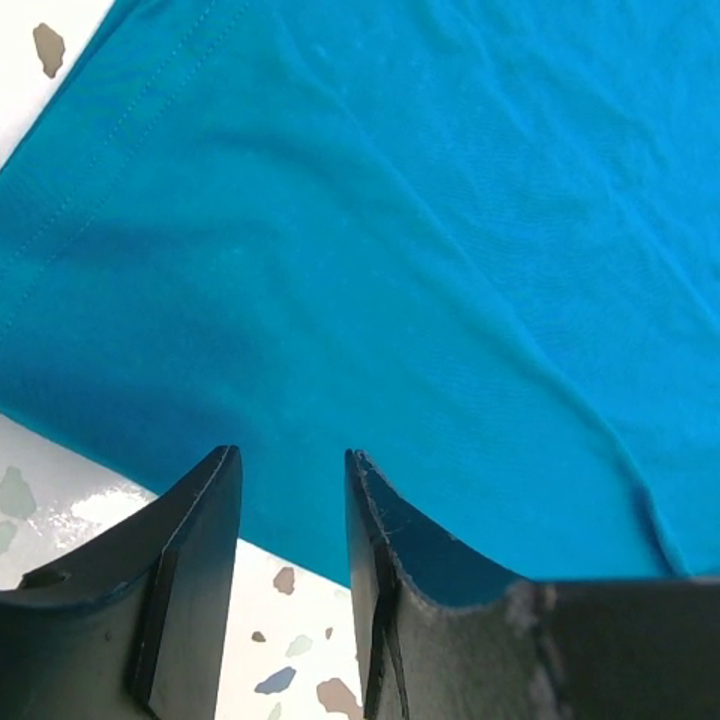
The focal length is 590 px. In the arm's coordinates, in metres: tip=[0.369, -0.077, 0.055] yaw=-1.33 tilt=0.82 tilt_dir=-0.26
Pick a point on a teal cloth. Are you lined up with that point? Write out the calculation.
Teal cloth: at (434, 225)
Going straight down, the gripper lands at: (230, 422)
Gap right in the picture ≈ 0.077 m
Gap up in the picture ≈ 0.066 m
Picture right, in the arm's axes = (cos(yaw), sin(yaw)) = (cos(-1.33), sin(-1.33)) = (0.238, -0.971)
Picture up, in the arm's axes = (-sin(yaw), cos(yaw)) = (0.971, 0.238)
Move = gap right · picture right + gap up · picture up = 0.077 · (0.238, -0.971) + 0.066 · (0.971, 0.238) = (0.082, -0.059) m
New position = tip + move = (0.369, -0.077) + (0.082, -0.059) = (0.451, -0.136) m
Distance to move = √(0.082² + (-0.059)²) = 0.101 m
Lined up (within 0.02 m)? 0.101 ≥ 0.02, so no
